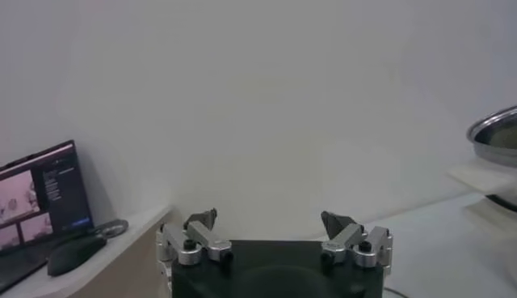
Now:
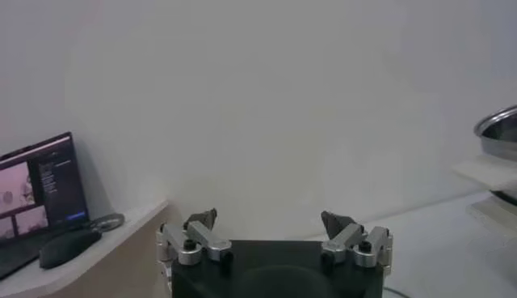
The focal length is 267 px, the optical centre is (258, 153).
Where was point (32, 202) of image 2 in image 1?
[37, 208]
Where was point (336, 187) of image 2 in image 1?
[335, 189]
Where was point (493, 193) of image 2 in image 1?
[487, 196]
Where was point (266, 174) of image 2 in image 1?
[267, 178]
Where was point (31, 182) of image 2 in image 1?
[35, 190]
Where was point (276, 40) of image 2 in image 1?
[274, 47]
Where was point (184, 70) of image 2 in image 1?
[184, 77]
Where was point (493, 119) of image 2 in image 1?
[485, 123]
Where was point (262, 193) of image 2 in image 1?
[262, 197]
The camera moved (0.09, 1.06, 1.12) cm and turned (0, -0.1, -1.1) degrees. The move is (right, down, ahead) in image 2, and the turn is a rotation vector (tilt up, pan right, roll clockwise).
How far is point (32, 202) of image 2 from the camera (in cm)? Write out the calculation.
In image 1: (37, 208)
Lens distortion: small
Corrected for the turn = (37, 208) rotated by (0, 0.1, 1.1) degrees = (37, 204)
Shift in x = 37 - 32 = 5 px, too small to triangulate
Depth by eye ≈ 69.1 cm
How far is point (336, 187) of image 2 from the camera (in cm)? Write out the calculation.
In image 1: (335, 189)
Lens distortion: small
Corrected for the turn = (335, 189) rotated by (0, 0.1, 1.1) degrees = (335, 190)
Shift in y = 190 - 187 = 3 px, too small to triangulate
Depth by eye ≈ 63.6 cm
